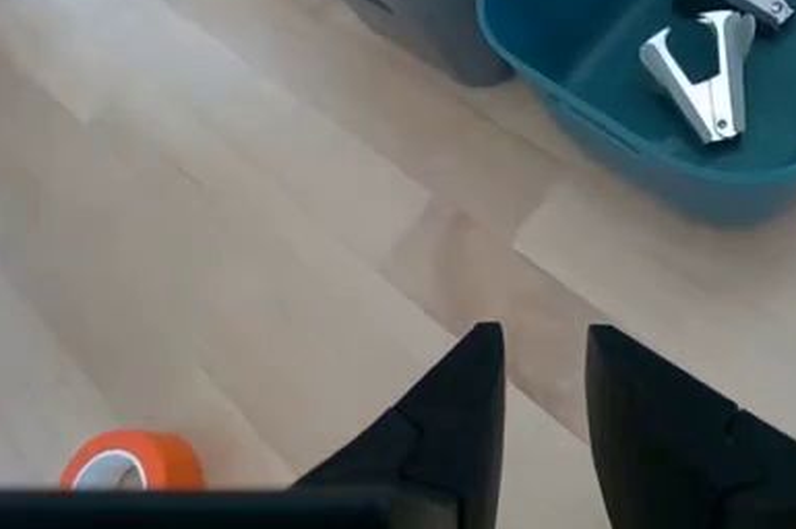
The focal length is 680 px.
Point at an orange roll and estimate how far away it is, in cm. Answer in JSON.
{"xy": [147, 455], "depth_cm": 30.2}
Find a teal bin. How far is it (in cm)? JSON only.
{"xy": [575, 3], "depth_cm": 30.4}
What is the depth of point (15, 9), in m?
0.494
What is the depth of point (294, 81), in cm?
38.5
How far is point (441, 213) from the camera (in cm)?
32.7
